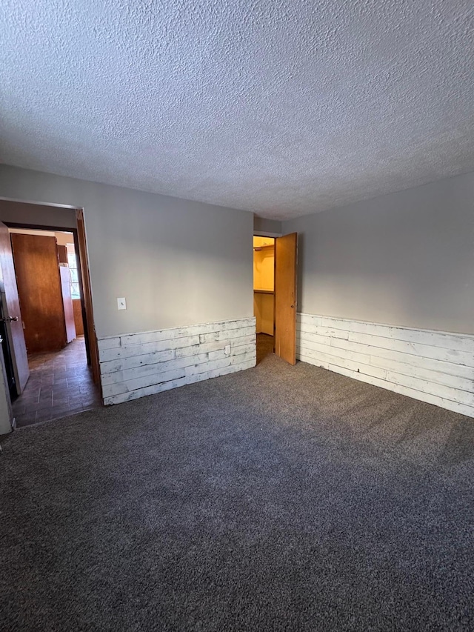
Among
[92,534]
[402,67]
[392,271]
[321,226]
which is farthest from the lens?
[321,226]

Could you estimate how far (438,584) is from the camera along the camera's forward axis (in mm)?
1175

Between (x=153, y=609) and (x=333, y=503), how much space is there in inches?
43.1

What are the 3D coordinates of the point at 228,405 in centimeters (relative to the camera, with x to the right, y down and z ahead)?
(-10, 100, 288)

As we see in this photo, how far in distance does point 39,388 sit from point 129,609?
3143mm

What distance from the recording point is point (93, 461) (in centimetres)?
201

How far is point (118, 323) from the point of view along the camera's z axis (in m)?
2.89

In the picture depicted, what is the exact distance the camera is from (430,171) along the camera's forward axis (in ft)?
7.95

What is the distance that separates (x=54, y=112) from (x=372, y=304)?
3582 millimetres

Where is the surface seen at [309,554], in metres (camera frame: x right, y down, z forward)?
(0.37, 1.22, 1.31)

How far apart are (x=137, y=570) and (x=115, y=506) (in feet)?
1.49

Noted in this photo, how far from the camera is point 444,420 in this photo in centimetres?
254

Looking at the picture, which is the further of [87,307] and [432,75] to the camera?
[87,307]

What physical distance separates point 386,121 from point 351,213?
200 cm

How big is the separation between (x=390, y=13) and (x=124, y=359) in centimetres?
313

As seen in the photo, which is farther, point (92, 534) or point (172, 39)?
point (92, 534)

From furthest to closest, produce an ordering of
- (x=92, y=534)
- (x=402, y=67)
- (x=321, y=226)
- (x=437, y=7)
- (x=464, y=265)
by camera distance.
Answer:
1. (x=321, y=226)
2. (x=464, y=265)
3. (x=92, y=534)
4. (x=402, y=67)
5. (x=437, y=7)

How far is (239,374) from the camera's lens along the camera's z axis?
379cm

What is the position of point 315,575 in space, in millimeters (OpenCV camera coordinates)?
(373, 1226, 1218)

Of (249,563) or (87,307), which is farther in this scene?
(87,307)

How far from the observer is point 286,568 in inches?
49.2

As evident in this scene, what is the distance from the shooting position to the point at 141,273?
118 inches

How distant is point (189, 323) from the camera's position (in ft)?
11.2
